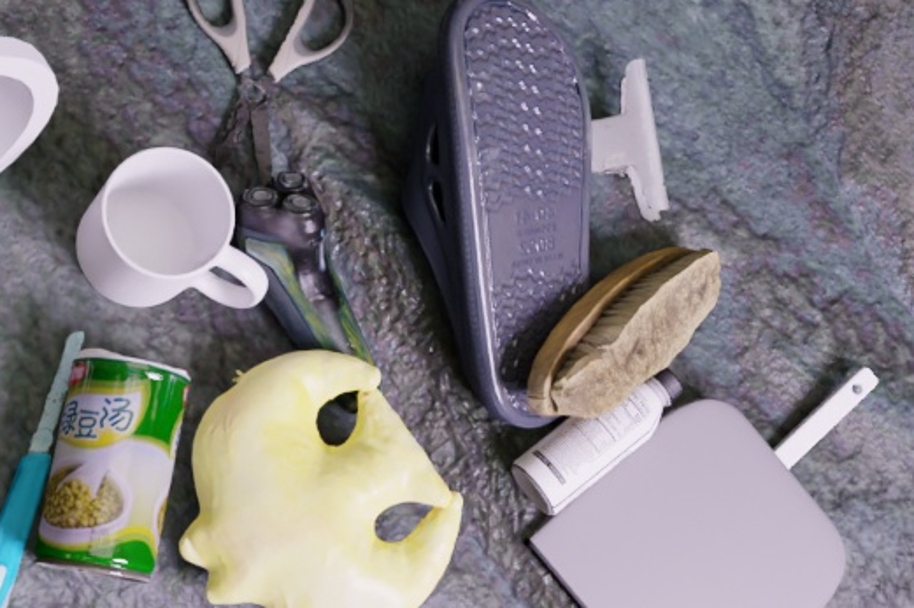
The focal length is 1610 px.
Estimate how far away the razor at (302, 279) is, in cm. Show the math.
Edge pixels: (276, 173), (336, 353)
Real span across the line of sight ≈ 11.2 cm
Span in the image = √((336 − 276)² + (353 − 173)²) = 190 px
Depth = focal length × real span ÷ span in the image = 1610 × 11.2 ÷ 190 = 94.9 cm
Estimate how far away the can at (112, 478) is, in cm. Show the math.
Edge pixels: (131, 356), (89, 569)
Real span across the line of sight ≈ 12.1 cm
Span in the image = √((131 − 89)² + (569 − 356)²) = 217 px
Depth = focal length × real span ÷ span in the image = 1610 × 12.1 ÷ 217 = 89.8 cm
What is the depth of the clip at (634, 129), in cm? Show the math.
Edge pixels: (630, 60), (656, 221)
Real span across the line of sight ≈ 10.7 cm
Span in the image = √((656 − 630)² + (221 − 60)²) = 163 px
Depth = focal length × real span ÷ span in the image = 1610 × 10.7 ÷ 163 = 105.7 cm
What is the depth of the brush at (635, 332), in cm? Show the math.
Edge pixels: (541, 415), (709, 250)
Real span across the line of sight ≈ 14.5 cm
Span in the image = √((709 − 541)² + (415 − 250)²) = 235 px
Depth = focal length × real span ÷ span in the image = 1610 × 14.5 ÷ 235 = 99.3 cm
